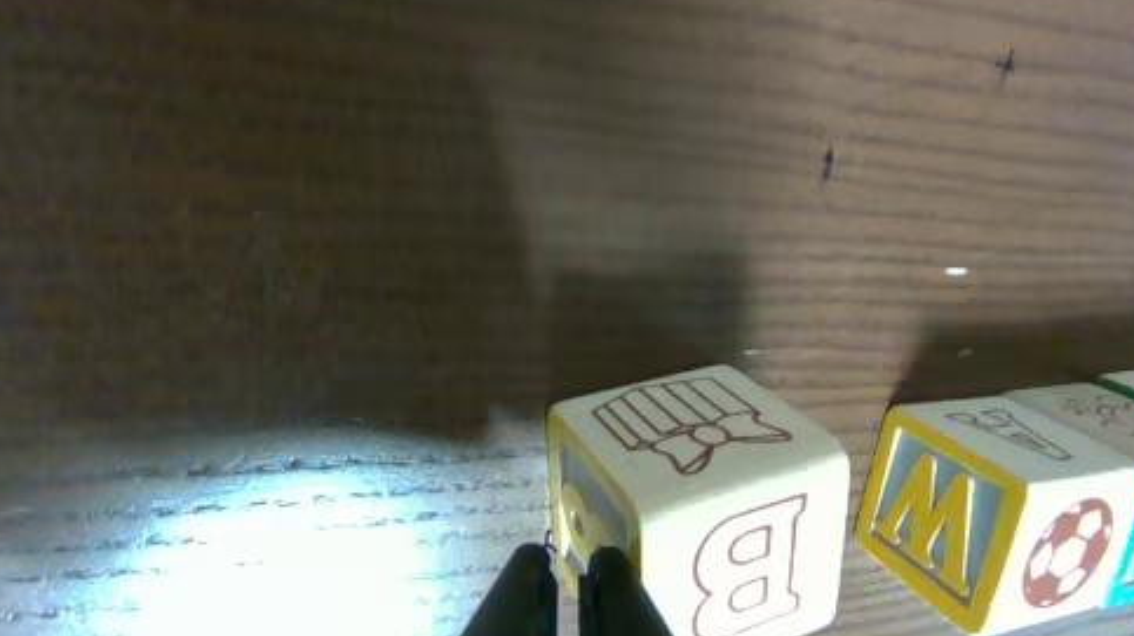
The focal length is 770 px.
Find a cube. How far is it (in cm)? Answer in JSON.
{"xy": [696, 475], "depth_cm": 9.3}
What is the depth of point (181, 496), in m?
0.095
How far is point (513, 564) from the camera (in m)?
0.085
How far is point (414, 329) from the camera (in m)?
0.101
